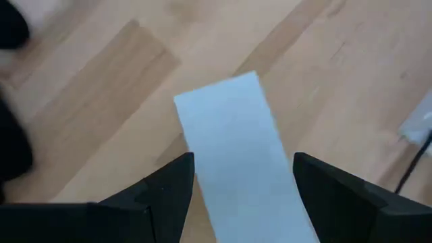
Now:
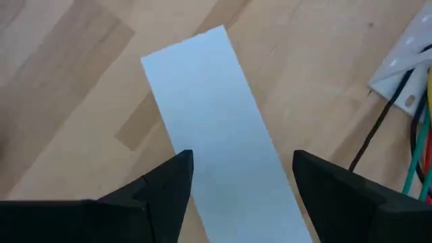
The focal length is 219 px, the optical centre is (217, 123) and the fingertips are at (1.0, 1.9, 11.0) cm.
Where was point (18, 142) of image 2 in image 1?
[54, 162]
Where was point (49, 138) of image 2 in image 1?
[85, 161]
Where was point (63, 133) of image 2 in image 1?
[98, 158]
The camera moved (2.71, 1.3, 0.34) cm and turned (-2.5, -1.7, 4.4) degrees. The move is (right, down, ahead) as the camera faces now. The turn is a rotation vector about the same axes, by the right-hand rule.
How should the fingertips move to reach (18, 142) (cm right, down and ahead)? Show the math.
In image 1: (54, 162)
Lens distortion: small
Corrected for the turn = (54, 162) rotated by (2.5, 1.7, -4.4) degrees = (68, 163)
Shift in x = 68 - 18 = 50 px
Pixels from centre = 68 - 217 = -149 px
Depth = (focal length * move right - pixels from centre * move ahead) / shift = (219 * 2.71 - (-149) * 0.34) / 50 = (593.49 - (-50.66)) / 50 = 644.15 / 50 = 12.9 cm
Right of the camera ~ -11.9 cm
Down from the camera ~ 1.1 cm
Offset = (right, down, depth) - fingertips = (-11.9, 1.1, 12.9) - (1.0, 1.9, 11.0) = (-12.9, -0.8, 1.9) cm
Would the fingertips close on that exact spot? no
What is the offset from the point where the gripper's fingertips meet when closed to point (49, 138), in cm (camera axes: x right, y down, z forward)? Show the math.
In image 1: (85, 161)
Lens distortion: small
Corrected for the turn = (85, 161) rotated by (2.5, 1.7, -4.4) degrees = (97, 160)
Shift in x = 97 - 49 = 48 px
Pixels from centre = 97 - 217 = -120 px
Depth = (focal length * move right - pixels from centre * move ahead) / shift = (219 * 2.71 - (-120) * 0.34) / 48 = (593.49 - (-40.8)) / 48 = 634.29 / 48 = 13.2 cm
Right of the camera ~ -10.3 cm
Down from the camera ~ 0.9 cm
Offset = (right, down, depth) - fingertips = (-10.3, 0.9, 13.2) - (1.0, 1.9, 11.0) = (-11.3, -1.0, 2.2) cm
Would the fingertips close on that exact spot? no
